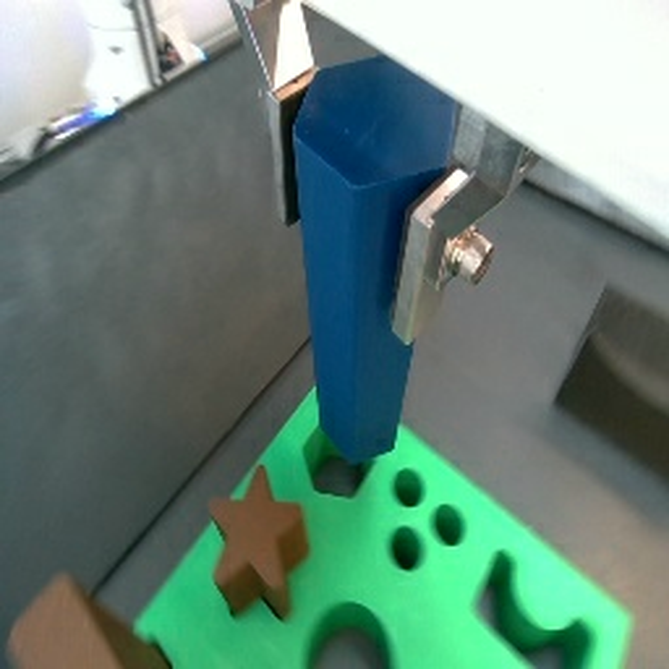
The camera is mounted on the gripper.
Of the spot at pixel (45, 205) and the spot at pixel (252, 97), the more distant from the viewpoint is the spot at pixel (252, 97).
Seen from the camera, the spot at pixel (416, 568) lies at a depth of 281 millimeters.
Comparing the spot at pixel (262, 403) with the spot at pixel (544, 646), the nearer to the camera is the spot at pixel (544, 646).
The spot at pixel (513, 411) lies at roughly 368 millimeters from the camera.
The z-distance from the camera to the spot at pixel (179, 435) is 337 millimeters.
